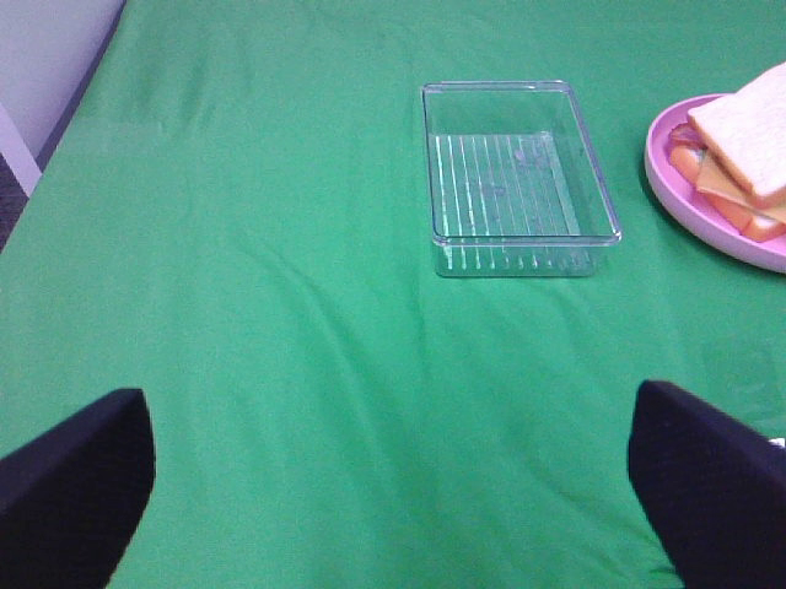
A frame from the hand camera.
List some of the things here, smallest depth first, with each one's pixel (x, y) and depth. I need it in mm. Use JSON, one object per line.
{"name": "pink plate", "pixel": [677, 195], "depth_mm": 478}
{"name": "bread slice", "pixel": [746, 129], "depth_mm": 503}
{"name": "clear plastic container", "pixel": [517, 187], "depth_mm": 527}

